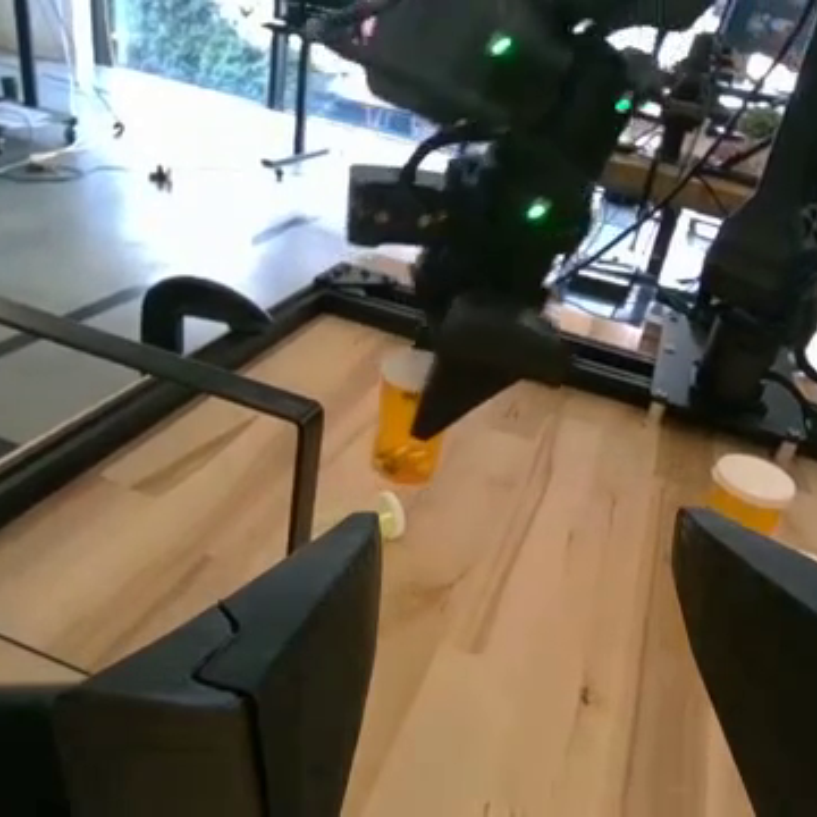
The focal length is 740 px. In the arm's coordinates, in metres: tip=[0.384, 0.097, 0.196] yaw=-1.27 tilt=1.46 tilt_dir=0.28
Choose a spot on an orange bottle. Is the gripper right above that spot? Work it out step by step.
Orange bottle: pixel (402, 425)
Going straight down, the gripper lands: below the picture
Offset right in the picture ≈ -0.019 m
Offset up in the picture ≈ 0.277 m
Picture right, in the arm's axes = (cos(yaw), sin(yaw)) = (cos(-1.27), sin(-1.27)) = (0.296, -0.955)
Picture up, in the arm's axes = (-sin(yaw), cos(yaw)) = (0.955, 0.296)
Move = offset right × picture right + offset up × picture up = -0.019 × (0.296, -0.955) + 0.277 × (0.955, 0.296) = (0.259, 0.100) m
Target = tip + move = (0.384, 0.097) + (0.259, 0.100) = (0.643, 0.197) m
Length of the move = √(0.259² + 0.100²) = 0.278 m
Lined up (within 0.02 m)? 0.278 ≥ 0.02, so no
